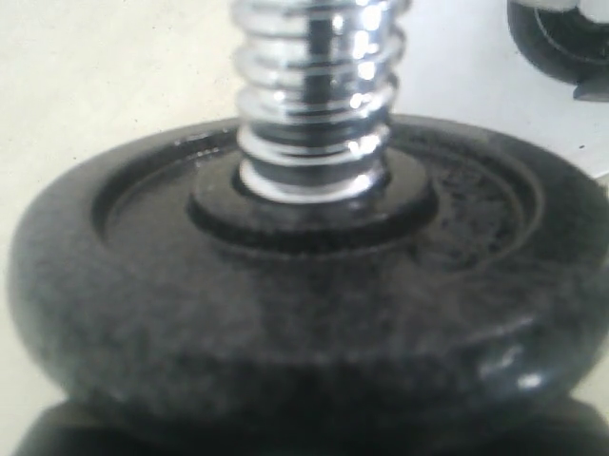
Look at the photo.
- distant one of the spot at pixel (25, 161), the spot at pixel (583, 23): spot at pixel (25, 161)
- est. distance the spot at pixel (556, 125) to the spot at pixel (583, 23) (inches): 2.6
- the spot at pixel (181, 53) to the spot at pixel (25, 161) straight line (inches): 5.6
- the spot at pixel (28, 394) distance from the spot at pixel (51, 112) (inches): 8.1
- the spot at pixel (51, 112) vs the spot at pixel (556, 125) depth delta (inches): 2.0
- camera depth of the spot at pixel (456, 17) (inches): 12.6
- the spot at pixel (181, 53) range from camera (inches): 13.6
